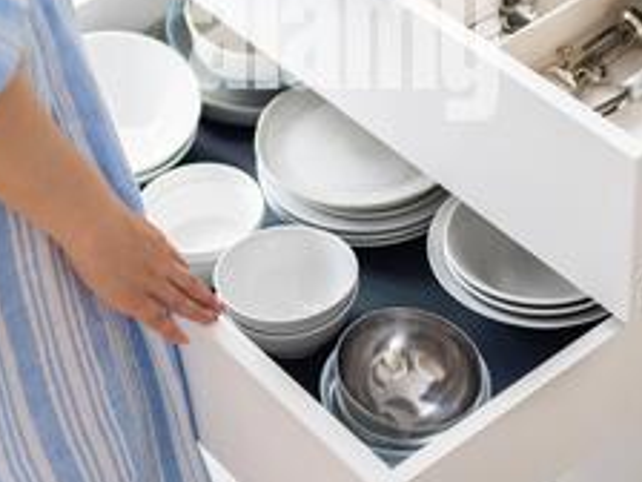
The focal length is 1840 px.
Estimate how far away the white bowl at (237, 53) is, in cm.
167.0
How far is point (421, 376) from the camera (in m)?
1.433
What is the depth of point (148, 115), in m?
1.661
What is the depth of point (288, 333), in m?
1.447
